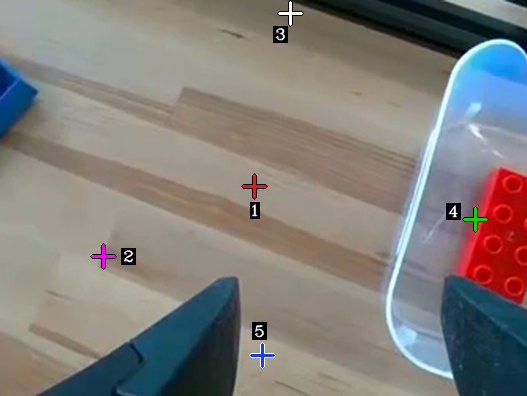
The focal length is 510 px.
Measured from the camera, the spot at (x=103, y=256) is 29.5 centimeters away.
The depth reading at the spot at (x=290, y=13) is 30.7 centimeters.
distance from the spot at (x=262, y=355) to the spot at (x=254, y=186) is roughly 9.4 centimeters
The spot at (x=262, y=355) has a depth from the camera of 27.9 centimeters.
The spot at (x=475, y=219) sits 27.0 centimeters from the camera.
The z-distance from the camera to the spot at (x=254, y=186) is 29.4 centimeters.
